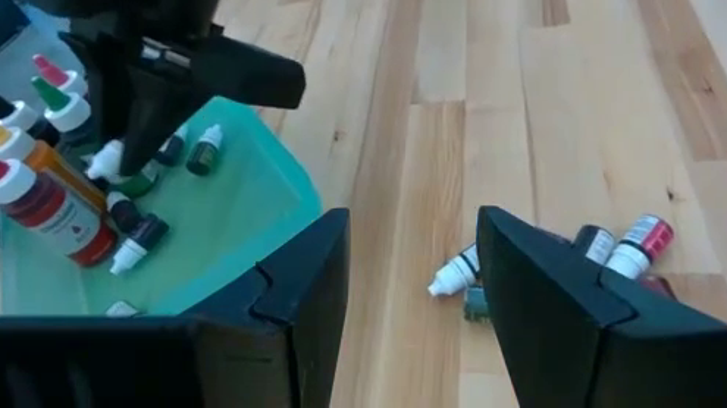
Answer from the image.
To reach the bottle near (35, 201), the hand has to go left.
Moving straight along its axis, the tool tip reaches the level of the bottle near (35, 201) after 0.18 m.
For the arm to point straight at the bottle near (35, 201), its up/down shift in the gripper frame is 0.08 m down.
